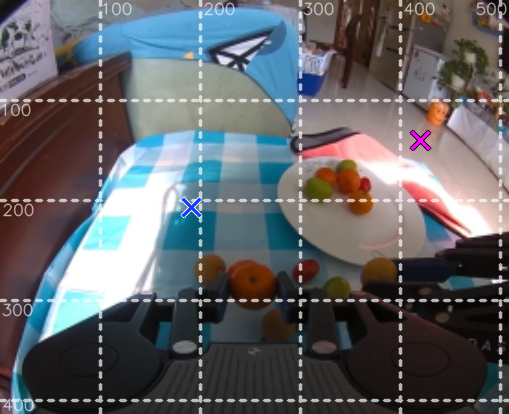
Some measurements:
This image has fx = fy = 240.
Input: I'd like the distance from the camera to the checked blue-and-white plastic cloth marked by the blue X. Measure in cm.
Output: 28 cm
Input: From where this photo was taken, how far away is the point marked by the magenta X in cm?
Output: 133 cm
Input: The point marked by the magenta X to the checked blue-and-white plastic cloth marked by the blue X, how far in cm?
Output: 173 cm
